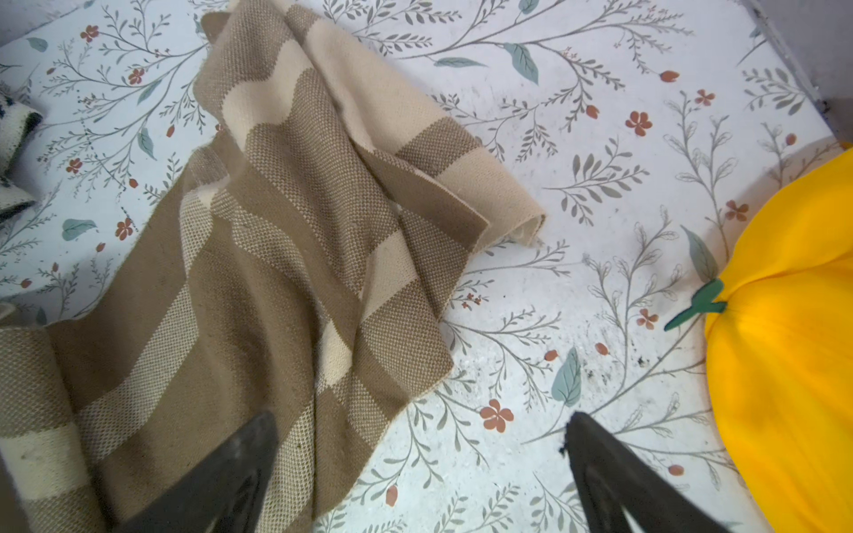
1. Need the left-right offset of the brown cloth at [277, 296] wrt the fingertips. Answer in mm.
left by 93
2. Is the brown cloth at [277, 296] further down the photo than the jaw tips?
no
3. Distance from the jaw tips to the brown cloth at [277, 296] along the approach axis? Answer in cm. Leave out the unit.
9.4
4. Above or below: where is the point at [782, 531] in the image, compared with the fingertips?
below
